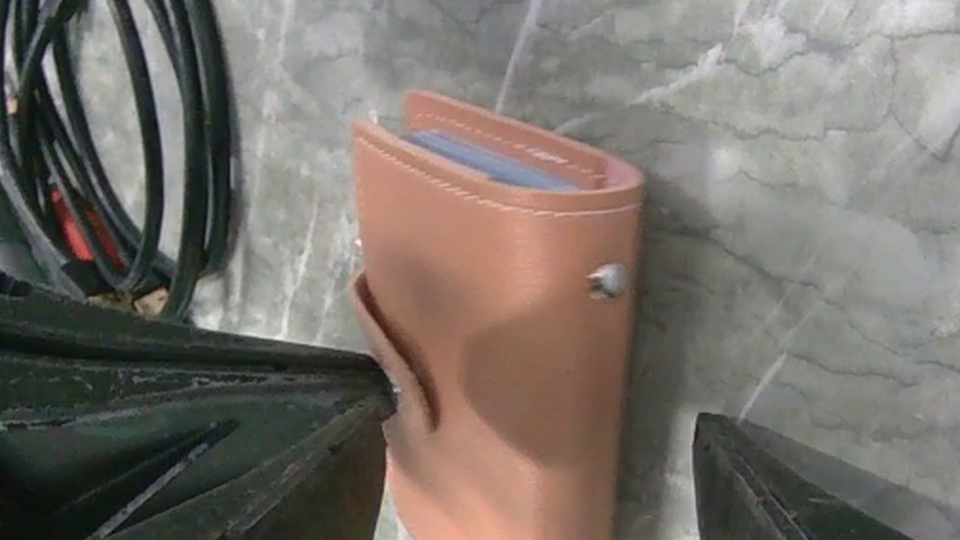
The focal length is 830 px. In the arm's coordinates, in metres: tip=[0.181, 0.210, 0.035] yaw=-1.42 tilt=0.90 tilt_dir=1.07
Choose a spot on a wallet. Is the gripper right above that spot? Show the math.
Wallet: pixel (500, 210)
Going straight down, the gripper lands at: (536, 428)
Error right in the picture ≈ -0.003 m
Error up in the picture ≈ 0.041 m
Picture right, in the arm's axes = (cos(yaw), sin(yaw)) = (cos(-1.42), sin(-1.42)) = (0.150, -0.989)
Picture up, in the arm's axes = (-sin(yaw), cos(yaw)) = (0.989, 0.150)
Move = error right * picture right + error up * picture up = -0.003 * (0.150, -0.989) + 0.041 * (0.989, 0.150) = (0.040, 0.009) m
Goal = tip + move = (0.181, 0.210) + (0.040, 0.009) = (0.221, 0.219) m
Distance to move = sqrt(0.040^2 + 0.009^2) = 0.041 m
Lined up (within 0.02 m)? 0.041 >= 0.02, so no
